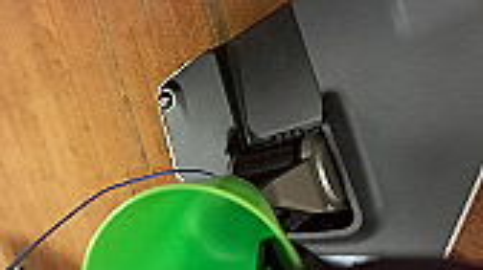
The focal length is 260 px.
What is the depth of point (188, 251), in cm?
17.2
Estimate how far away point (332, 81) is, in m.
0.417
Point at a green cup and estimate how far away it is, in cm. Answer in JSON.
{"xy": [188, 234], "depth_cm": 17.3}
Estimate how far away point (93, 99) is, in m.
1.352
